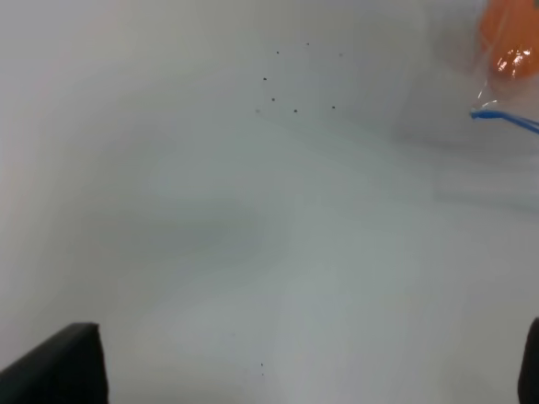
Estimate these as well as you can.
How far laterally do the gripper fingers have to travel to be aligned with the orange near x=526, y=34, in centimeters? right by 19.4
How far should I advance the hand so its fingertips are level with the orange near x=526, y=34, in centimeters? 40.5
